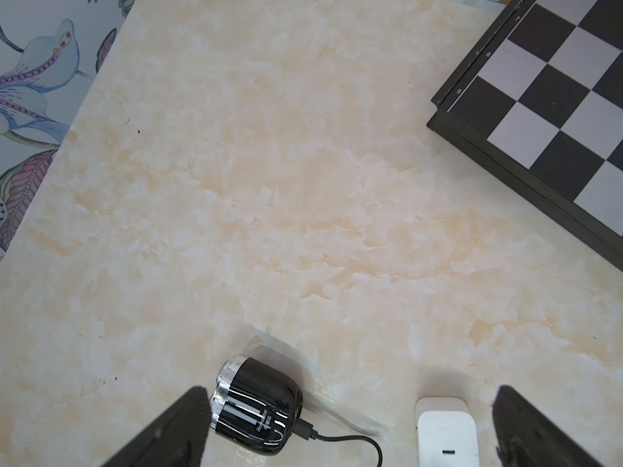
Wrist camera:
### How wide must the gripper open to fit around the black electric shaver in metres?
0.065 meters

### From the chessboard at pixel (607, 100), how far is the white power strip at pixel (448, 438) in metres?
0.250 meters

### At what distance from the camera does the black electric shaver appear in metres?
0.222 meters

### Say the depth of the chessboard. Report lengths in metres.
0.208 meters

